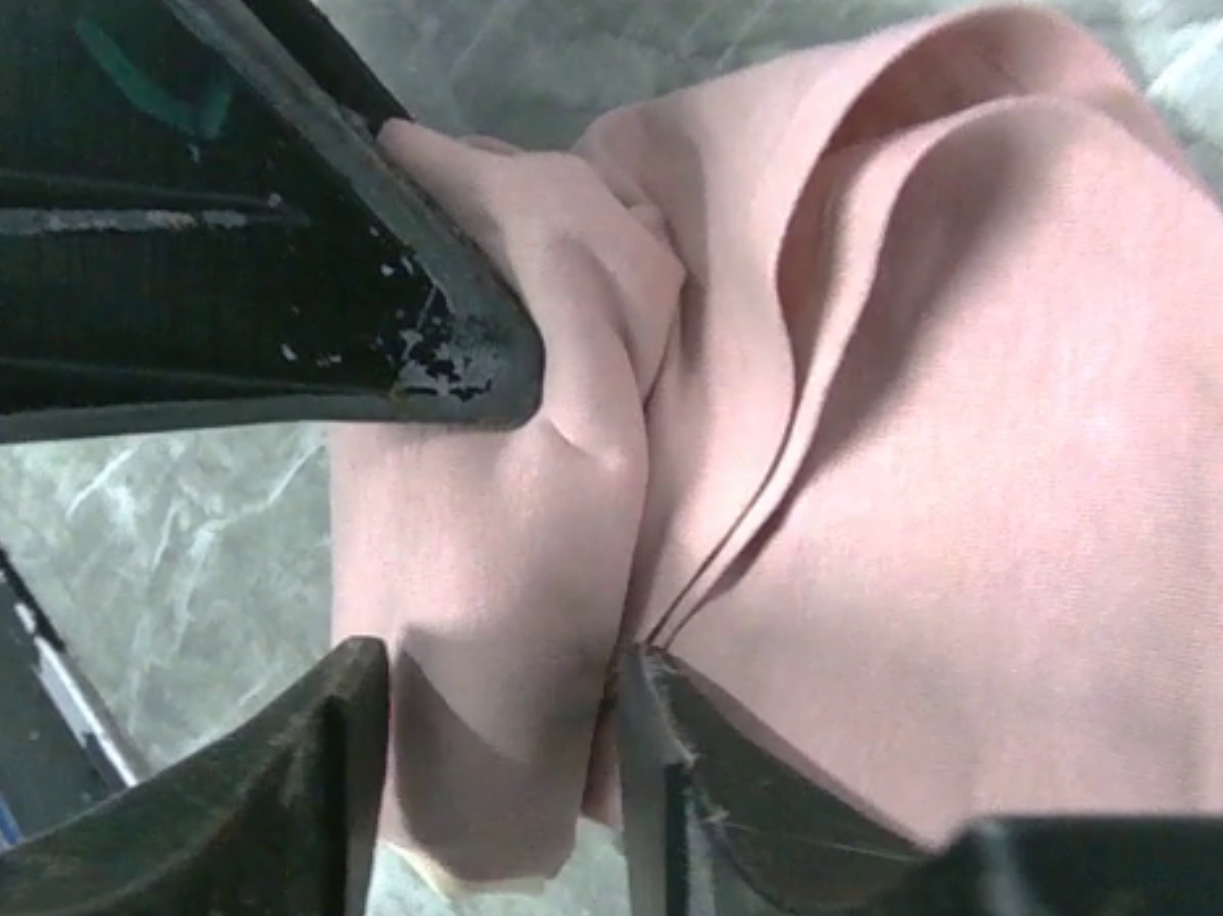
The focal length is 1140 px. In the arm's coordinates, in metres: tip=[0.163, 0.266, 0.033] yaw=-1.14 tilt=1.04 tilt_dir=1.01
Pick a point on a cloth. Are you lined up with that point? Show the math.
Cloth: pixel (927, 465)
Going straight down, the gripper lands at: (507, 668)
Error right in the picture ≈ 0.051 m
Error up in the picture ≈ 0.026 m
Picture right, in the arm's axes = (cos(yaw), sin(yaw)) = (cos(-1.14), sin(-1.14)) = (0.418, -0.909)
Picture up, in the arm's axes = (-sin(yaw), cos(yaw)) = (0.909, 0.418)
Move = error right × picture right + error up × picture up = 0.051 × (0.418, -0.909) + 0.026 × (0.909, 0.418) = (0.045, -0.035) m
Target = tip + move = (0.163, 0.266) + (0.045, -0.035) = (0.208, 0.231) m
Length of the move = √(0.045² + (-0.035)²) = 0.057 m
Lined up (within 0.02 m)? 0.057 ≥ 0.02, so no
